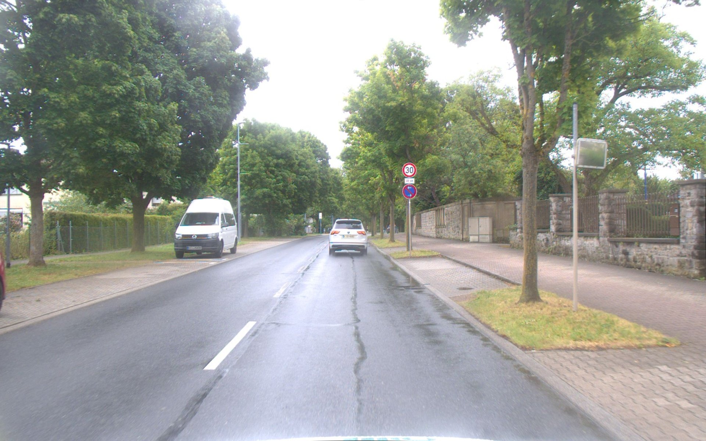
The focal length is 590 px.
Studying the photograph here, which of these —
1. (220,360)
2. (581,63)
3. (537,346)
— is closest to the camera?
(220,360)

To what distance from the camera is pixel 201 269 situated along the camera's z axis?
60.8 ft

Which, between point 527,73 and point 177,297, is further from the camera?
point 177,297

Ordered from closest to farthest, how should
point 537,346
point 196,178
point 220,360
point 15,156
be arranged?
point 220,360, point 537,346, point 15,156, point 196,178

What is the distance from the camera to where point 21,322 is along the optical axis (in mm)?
8630

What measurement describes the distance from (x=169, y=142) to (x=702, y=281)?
49.0ft

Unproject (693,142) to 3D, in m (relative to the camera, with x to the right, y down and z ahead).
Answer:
(12.87, -2.73, 22.85)

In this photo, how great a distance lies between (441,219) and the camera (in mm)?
46799

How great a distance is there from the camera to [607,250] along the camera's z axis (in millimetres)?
17064

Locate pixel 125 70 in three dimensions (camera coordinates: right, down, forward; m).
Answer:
(-6.99, -4.19, 17.82)

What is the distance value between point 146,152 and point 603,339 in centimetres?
1562

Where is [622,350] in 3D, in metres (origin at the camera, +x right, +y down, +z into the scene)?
(3.00, 1.45, 6.76)

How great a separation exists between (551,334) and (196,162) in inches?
863

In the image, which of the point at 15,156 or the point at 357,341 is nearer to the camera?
the point at 357,341

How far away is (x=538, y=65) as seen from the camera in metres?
10.6

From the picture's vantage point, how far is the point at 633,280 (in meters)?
12.3

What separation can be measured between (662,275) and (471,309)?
5.72 m

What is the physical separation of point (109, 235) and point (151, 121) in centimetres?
1823

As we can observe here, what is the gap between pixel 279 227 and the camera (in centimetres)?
7073

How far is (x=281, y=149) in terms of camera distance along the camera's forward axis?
5279cm

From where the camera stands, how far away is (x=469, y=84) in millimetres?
25916

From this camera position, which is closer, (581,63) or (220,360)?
(220,360)

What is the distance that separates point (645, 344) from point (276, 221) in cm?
5625
